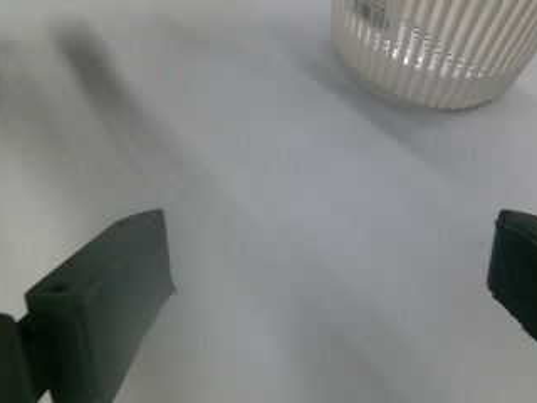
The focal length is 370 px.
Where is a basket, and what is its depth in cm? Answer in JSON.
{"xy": [445, 46], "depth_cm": 20.7}
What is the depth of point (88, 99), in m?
0.250
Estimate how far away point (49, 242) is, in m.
0.190
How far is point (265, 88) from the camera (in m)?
0.261
